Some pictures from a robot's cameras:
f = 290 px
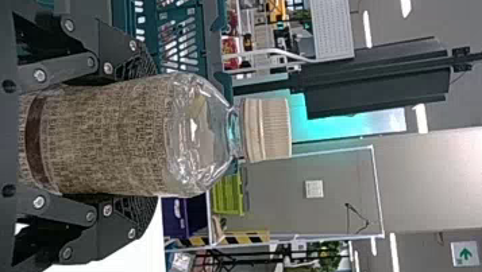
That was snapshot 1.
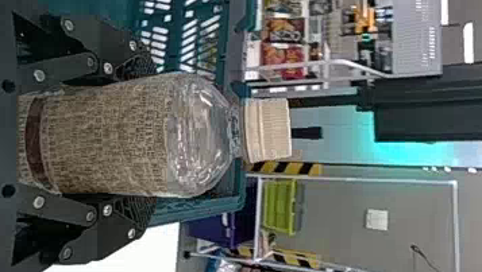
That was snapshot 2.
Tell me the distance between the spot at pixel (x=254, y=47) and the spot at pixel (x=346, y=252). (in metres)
A string stretched from the spot at pixel (x=254, y=47) to the spot at pixel (x=346, y=252) would measure 1.45 m.
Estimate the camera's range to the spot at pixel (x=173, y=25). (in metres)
The estimated depth of the spot at pixel (x=173, y=25) from the camera is 0.50 m.
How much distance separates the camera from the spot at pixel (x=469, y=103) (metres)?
The spot at pixel (x=469, y=103) appears at a camera distance of 1.10 m.
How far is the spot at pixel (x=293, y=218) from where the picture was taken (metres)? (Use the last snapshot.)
The estimated depth of the spot at pixel (x=293, y=218) from the camera is 1.81 m.
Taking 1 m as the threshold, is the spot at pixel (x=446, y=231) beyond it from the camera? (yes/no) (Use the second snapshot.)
yes
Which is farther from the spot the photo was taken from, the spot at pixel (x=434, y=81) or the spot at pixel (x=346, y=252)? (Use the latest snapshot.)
Of the spot at pixel (x=434, y=81) and the spot at pixel (x=346, y=252), the camera is farther from the spot at pixel (x=346, y=252).
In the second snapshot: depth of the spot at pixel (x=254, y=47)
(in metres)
From the look of it, the spot at pixel (x=254, y=47) is 1.72 m from the camera.
